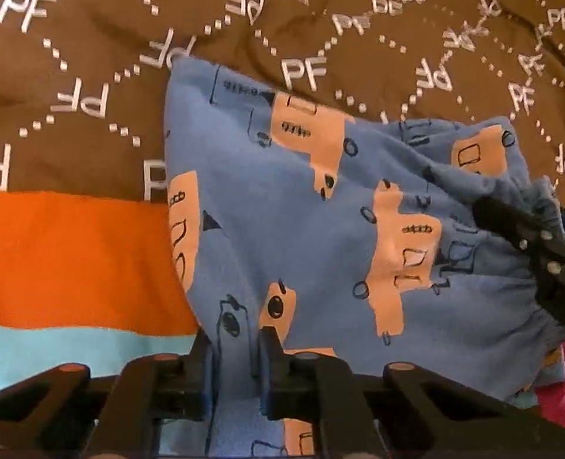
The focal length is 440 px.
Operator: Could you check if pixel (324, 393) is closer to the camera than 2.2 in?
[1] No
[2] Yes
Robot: [1] No
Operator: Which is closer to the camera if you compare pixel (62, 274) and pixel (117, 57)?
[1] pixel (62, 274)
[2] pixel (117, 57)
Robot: [1] pixel (62, 274)
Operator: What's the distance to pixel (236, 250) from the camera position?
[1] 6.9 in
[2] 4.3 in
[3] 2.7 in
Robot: [1] 6.9 in
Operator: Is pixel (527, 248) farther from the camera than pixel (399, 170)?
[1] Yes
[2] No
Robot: [2] No
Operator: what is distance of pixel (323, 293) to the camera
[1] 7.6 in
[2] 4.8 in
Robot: [1] 7.6 in
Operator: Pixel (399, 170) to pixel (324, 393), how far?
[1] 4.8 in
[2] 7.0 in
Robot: [2] 7.0 in
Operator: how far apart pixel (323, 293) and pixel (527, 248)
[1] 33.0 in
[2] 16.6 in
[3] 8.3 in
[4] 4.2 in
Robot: [4] 4.2 in
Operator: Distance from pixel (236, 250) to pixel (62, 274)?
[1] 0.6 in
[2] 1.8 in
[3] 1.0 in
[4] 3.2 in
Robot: [4] 3.2 in
